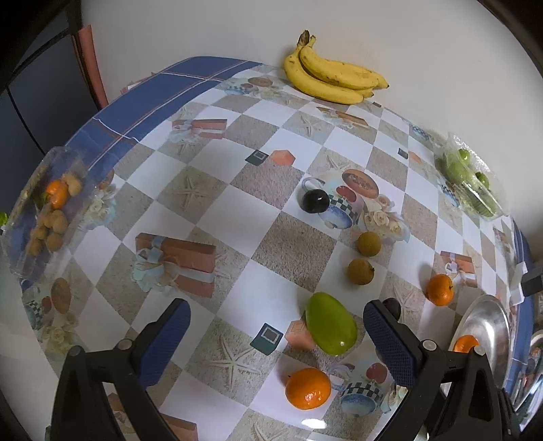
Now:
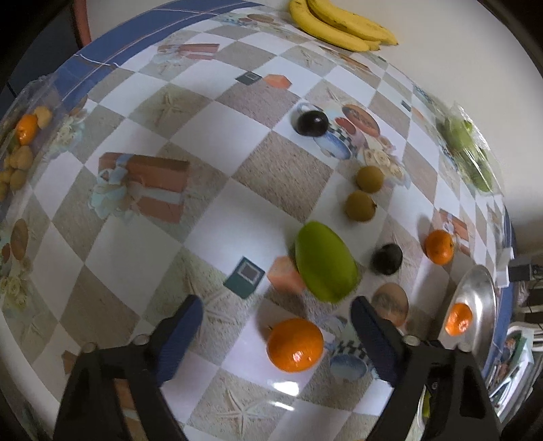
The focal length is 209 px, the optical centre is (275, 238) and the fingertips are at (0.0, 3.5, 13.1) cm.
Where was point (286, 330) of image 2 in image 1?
[300, 377]
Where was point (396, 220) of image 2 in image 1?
[396, 274]
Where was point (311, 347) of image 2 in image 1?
[320, 389]
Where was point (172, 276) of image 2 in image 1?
[208, 339]
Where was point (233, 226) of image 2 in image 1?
[255, 299]
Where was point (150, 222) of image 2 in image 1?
[187, 296]
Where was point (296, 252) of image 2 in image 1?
[306, 316]
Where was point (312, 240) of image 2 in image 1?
[317, 306]
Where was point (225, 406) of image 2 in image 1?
[252, 437]
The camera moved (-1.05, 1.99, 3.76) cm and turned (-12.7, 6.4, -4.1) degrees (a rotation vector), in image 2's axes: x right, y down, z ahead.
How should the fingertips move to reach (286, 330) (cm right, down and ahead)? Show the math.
Same point in image 1: (300, 377)
Lens distortion: significant, but it mostly cancels in the depth
Corrected for the turn = (300, 377) rotated by (12.7, -6.4, 4.1) degrees = (268, 318)
Parallax in x = 268 - 286 = -18 px
Pixels from centre = 268 - 275 = -7 px
Depth = (focal length · move right - pixels from centre · move ahead) / parallax = (209 · (-1.05) - (-7) · 3.76) / (-18) = (-219.45 - (-26.32)) / (-18) = -193.13 / (-18) = 10.7 cm
Right of the camera ≈ 0.6 cm
Down from the camera ≈ 5.1 cm
Offset = (right, down, depth) - fingertips = (0.6, 5.1, 10.7) - (0.0, 3.5, 13.1) = (0.6, 1.6, -2.4) cm
Between the fingers? maybe
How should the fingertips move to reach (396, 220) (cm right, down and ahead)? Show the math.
Same point in image 1: (396, 274)
Lens distortion: significant, but it mostly cancels in the depth
Corrected for the turn = (396, 274) rotated by (12.7, -6.4, 4.1) degrees = (364, 234)
Parallax in x = 364 - 396 = -32 px
Pixels from centre = 364 - 275 = 89 px
Depth = (focal length · move right - pixels from centre · move ahead) / parallax = (209 · (-1.05) - 89 · 3.76) / (-32) = (-219.45 - 334.64) / (-32) = -554.09 / (-32) = 17.3 cm
Right of the camera ≈ 11.4 cm
Down from the camera ≈ -1.8 cm
Offset = (right, down, depth) - fingertips = (11.4, -1.8, 17.3) - (0.0, 3.5, 13.1) = (11.4, -5.3, 4.2) cm
Between the fingers? no
